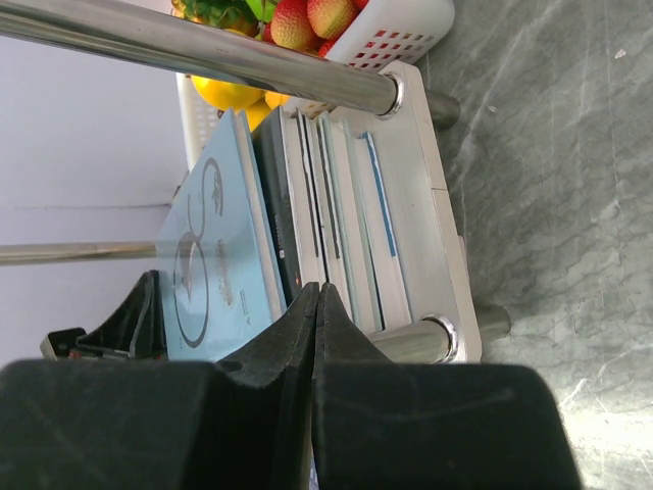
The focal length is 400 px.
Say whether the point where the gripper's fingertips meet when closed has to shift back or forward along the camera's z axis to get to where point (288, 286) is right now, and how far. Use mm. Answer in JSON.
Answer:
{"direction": "forward", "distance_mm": 67}

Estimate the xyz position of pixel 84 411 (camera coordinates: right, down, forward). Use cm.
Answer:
(-2.0, 1.4, 3.2)

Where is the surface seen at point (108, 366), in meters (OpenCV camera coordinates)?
(-0.020, 0.011, 0.034)

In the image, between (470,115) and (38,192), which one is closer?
(470,115)

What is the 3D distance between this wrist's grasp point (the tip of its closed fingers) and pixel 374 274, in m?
0.102

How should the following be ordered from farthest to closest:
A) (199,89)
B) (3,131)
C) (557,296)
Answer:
(3,131) → (199,89) → (557,296)

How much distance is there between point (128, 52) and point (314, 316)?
14.9 cm

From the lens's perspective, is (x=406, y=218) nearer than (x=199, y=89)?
Yes

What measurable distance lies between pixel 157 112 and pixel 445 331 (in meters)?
0.606

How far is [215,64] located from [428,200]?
13.9cm

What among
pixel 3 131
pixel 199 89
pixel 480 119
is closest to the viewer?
pixel 480 119

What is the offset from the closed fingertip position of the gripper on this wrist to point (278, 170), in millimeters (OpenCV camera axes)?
(-27, -60, 83)

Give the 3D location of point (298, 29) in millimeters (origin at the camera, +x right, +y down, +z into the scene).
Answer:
(-27, -161, 299)

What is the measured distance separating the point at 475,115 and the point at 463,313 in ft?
0.477

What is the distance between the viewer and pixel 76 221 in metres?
0.831

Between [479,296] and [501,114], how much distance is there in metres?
0.127

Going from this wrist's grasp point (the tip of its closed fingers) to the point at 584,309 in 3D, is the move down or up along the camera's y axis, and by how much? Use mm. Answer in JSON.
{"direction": "down", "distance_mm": 21}

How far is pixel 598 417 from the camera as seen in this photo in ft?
0.752

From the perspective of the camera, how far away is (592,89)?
0.225 metres

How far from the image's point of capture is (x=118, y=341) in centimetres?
40.1

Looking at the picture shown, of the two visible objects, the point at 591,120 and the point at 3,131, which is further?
the point at 3,131

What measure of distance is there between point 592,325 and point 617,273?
0.034 m

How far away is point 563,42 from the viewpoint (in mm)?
236

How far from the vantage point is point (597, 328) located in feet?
0.748

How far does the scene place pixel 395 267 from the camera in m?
0.261

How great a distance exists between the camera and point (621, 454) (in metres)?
0.221

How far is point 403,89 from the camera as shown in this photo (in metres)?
0.258
